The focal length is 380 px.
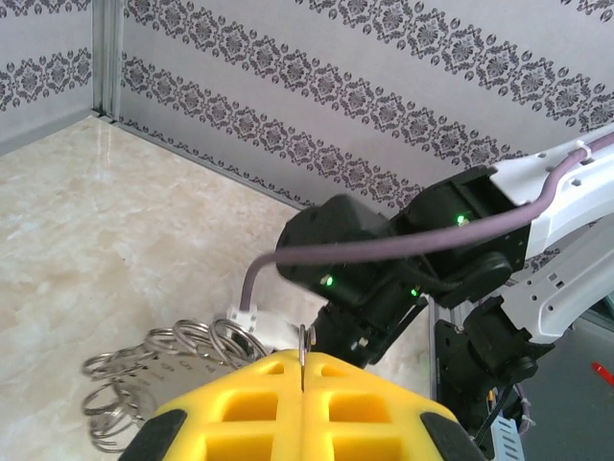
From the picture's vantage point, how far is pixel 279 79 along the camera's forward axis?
26.85 inches

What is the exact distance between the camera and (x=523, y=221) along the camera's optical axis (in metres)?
0.217

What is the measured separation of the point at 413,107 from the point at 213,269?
431 mm

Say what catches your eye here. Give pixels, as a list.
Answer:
- thin wire [304, 347]
- small rings [193, 332]

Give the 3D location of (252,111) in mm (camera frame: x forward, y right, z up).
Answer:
(729, -92, 235)

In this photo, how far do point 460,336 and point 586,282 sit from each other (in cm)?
22.1

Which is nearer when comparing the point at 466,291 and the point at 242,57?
the point at 466,291

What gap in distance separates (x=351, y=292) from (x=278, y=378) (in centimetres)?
18.8

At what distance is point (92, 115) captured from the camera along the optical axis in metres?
0.750

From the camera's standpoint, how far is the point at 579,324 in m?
0.741

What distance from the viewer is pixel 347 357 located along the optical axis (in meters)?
0.297

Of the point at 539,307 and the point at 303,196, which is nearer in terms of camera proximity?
the point at 539,307

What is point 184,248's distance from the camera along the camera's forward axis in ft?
1.797

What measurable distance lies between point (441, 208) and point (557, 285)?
243 millimetres

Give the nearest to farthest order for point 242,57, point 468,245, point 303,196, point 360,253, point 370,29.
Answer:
point 360,253, point 468,245, point 370,29, point 242,57, point 303,196

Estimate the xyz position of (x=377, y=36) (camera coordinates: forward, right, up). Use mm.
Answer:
(604, 124, 318)

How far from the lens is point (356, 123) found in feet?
2.259

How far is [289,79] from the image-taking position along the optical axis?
678mm
